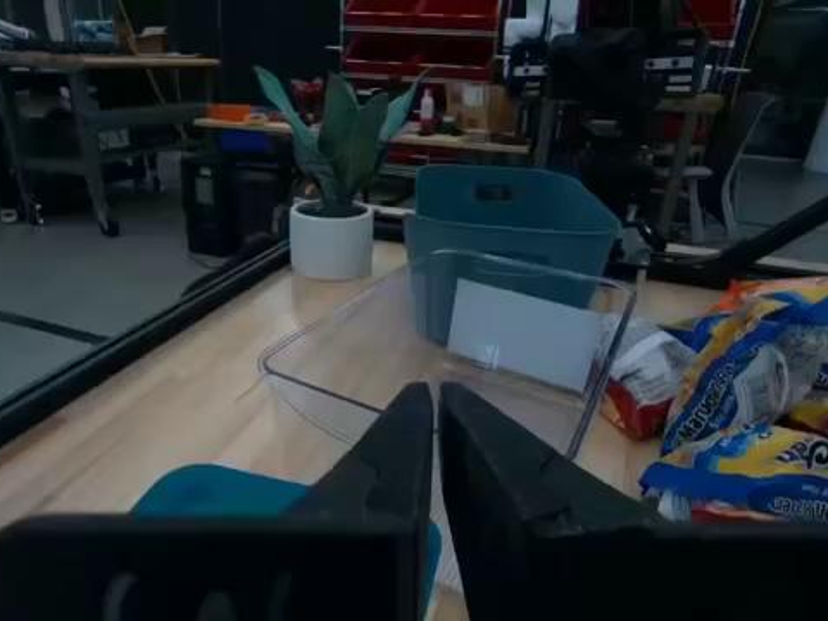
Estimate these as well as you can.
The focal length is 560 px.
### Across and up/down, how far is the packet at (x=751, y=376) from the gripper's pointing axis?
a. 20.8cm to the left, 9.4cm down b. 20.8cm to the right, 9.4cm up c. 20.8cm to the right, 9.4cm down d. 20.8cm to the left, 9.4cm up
c

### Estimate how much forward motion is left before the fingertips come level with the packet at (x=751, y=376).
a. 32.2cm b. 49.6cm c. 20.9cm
c

